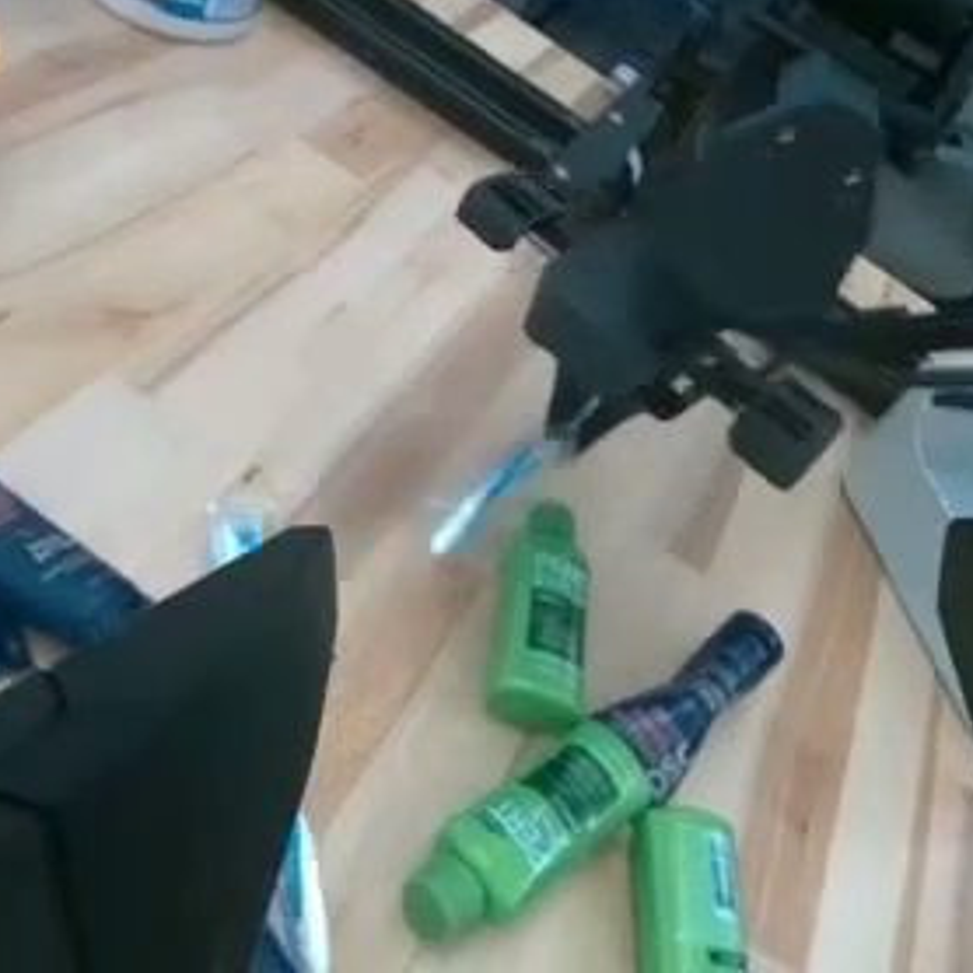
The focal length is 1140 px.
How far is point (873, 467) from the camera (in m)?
0.623
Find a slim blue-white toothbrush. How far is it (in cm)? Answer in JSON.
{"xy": [491, 491], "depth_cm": 50.8}
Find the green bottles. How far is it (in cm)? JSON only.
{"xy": [544, 617], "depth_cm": 44.3}
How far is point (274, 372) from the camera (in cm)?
50.2
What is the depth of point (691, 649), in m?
0.504
